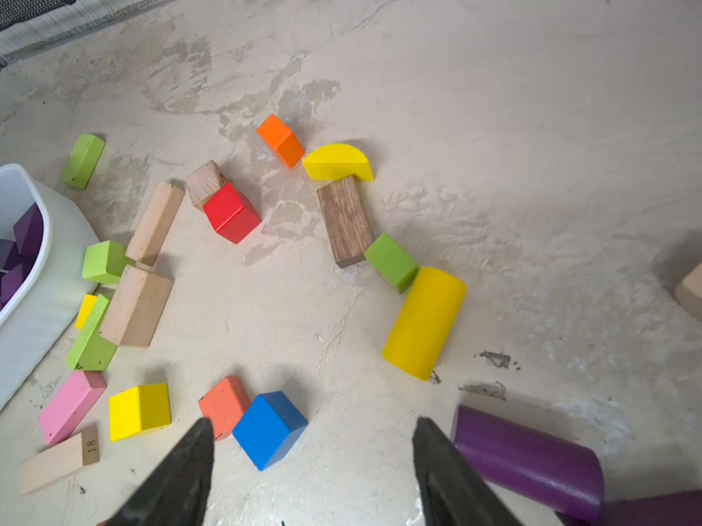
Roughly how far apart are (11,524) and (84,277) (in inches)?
8.31

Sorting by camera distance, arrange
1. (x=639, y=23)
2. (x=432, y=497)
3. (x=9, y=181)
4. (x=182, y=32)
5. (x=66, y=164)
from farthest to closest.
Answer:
(x=182, y=32) > (x=66, y=164) > (x=9, y=181) > (x=639, y=23) > (x=432, y=497)

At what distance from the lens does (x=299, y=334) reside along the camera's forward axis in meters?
0.233

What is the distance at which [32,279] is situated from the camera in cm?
22.7

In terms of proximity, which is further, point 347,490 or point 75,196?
point 75,196

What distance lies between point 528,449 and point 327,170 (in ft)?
0.661

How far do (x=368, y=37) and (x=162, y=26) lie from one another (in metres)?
0.290

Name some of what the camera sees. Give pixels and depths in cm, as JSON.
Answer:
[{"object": "blue cube", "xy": [269, 429], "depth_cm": 19.0}, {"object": "purple cylinder brick", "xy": [526, 463], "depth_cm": 16.1}, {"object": "yellow cylinder", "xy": [424, 322], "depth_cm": 18.8}]

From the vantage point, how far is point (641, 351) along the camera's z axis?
189 millimetres

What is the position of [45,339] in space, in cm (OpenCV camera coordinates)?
(-29.3, 6.8, 26.9)

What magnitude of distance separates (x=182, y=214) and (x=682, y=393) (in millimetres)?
365

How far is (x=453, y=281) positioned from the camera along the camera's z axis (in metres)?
0.191

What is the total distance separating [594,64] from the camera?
233 mm

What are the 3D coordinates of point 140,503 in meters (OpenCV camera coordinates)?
(-0.044, 0.047, 0.061)

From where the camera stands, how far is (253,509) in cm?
20.8

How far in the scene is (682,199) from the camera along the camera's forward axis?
0.659 ft

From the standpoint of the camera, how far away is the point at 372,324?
22.4 centimetres

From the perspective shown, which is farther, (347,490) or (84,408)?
(84,408)
